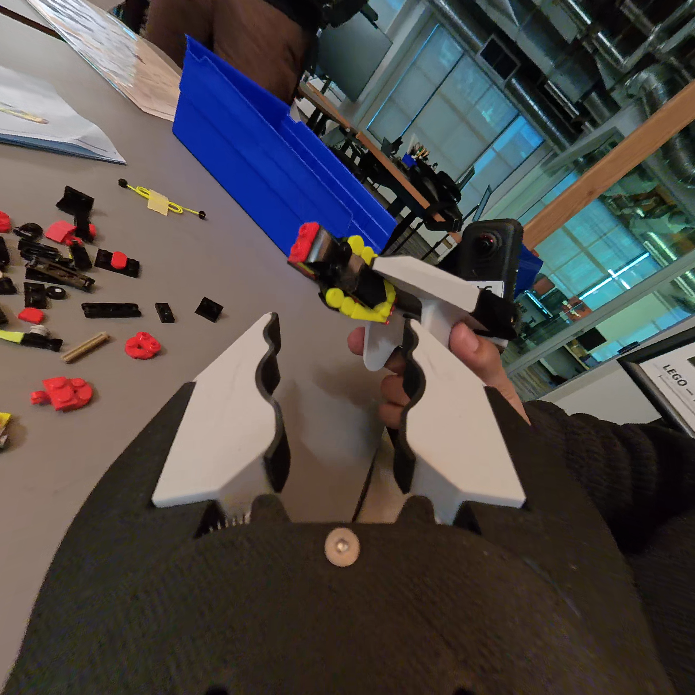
Compared with the spot at pixel (103,502), is the spot at pixel (496,37) farther from the camera?
[A] No
[B] Yes
=> [B]
which is nearer, the spot at pixel (132,514) or the spot at pixel (326,199)
[A] the spot at pixel (132,514)
[B] the spot at pixel (326,199)
=> [A]
Depth to the spot at pixel (557,111), please.
[A] 119.5 in
[B] 255.1 in
[C] 174.6 in
=> [C]
How far away from the viewer does the spot at pixel (615,152) sit?
[A] 321.7 in
[B] 80.3 in
[C] 160.8 in
=> [B]
depth from camera for the spot at pixel (506,235)
[A] 14.3 in
[B] 9.0 in
=> [B]
Quick check: how far is the spot at pixel (103,502) from the spot at pixel (506,235)?
[A] 10.6 in
[B] 6.4 in
[C] 3.9 in
=> [A]
